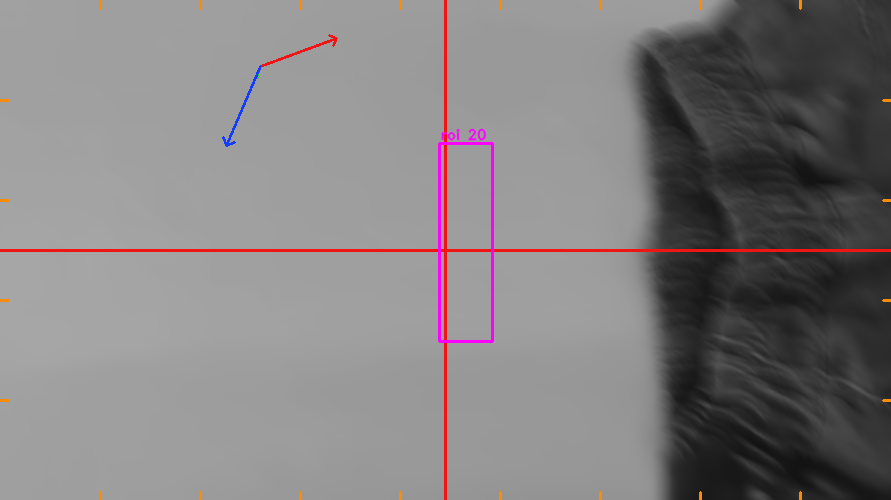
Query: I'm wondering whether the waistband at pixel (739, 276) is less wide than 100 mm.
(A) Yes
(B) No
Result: (A)
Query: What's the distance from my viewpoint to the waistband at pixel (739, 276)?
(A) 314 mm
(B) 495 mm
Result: (B)
